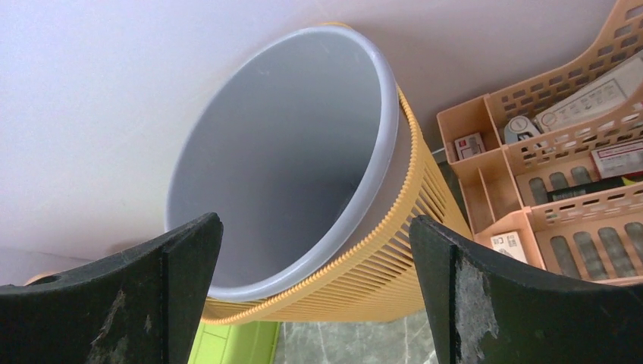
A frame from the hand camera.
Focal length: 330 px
camera depth of the spot at pixel (613, 208) (m) = 0.344
range delta the spot at pixel (7, 231) minus the grey bin located at (288, 152) (m) = 0.226
range to the spot at pixel (255, 202) (m) = 0.398
camera range to the spot at pixel (475, 343) (m) = 0.084
measured depth of the spot at pixel (256, 92) (m) = 0.349
the spot at pixel (12, 121) depth from viewpoint (m) = 0.408
the spot at pixel (322, 134) z distance from camera (m) = 0.408
est. distance the grey bin located at (288, 152) to the spot at pixel (255, 202) (m) = 0.075
